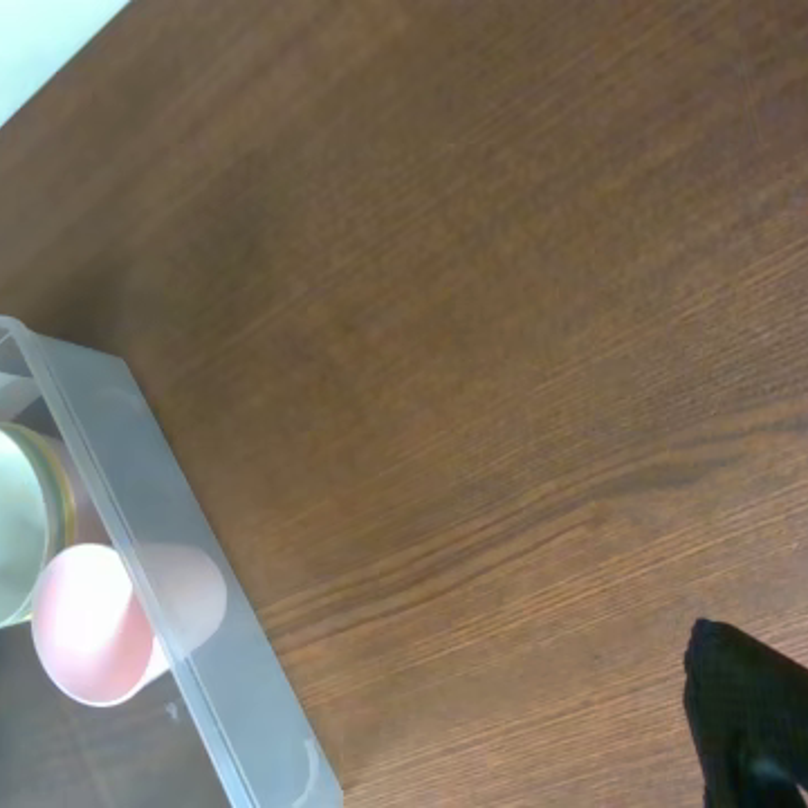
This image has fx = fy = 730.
left or right of the gripper, the container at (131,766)?
left
Still short of the container after the jaws advance 34 cm straight ahead?
nope
